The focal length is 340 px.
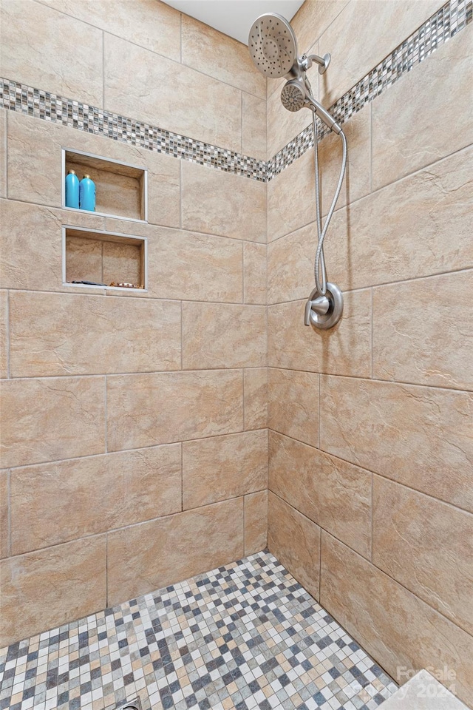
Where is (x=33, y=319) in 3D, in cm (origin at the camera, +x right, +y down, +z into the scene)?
(-67, -12, 112)

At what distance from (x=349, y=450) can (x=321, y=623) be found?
24.8 inches

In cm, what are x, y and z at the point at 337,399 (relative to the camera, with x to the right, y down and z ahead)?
(36, 16, 120)

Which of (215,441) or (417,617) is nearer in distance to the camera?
(417,617)

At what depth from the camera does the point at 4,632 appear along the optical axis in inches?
43.8

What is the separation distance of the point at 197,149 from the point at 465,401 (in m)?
1.34

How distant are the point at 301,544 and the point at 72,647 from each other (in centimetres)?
87

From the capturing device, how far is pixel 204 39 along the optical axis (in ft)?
4.63

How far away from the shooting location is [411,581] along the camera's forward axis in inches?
37.3

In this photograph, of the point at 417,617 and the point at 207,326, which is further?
the point at 207,326

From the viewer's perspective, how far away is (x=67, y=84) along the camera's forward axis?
1.17 meters

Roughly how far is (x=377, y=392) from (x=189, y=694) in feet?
3.39

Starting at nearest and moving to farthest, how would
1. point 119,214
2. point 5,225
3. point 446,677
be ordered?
point 446,677 → point 5,225 → point 119,214

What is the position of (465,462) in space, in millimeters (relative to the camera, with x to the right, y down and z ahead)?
(555, 260, 819)

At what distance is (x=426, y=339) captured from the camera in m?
0.91

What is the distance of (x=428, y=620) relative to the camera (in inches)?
35.4

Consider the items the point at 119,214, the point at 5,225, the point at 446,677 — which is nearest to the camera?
the point at 446,677

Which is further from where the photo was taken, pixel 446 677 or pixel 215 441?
pixel 215 441

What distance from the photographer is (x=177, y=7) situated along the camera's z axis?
1337mm

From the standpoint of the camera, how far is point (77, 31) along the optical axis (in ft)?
3.85

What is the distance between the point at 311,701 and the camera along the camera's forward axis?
3.09 ft

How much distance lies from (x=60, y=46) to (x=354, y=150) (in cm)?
105

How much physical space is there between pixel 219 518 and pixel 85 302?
105 centimetres
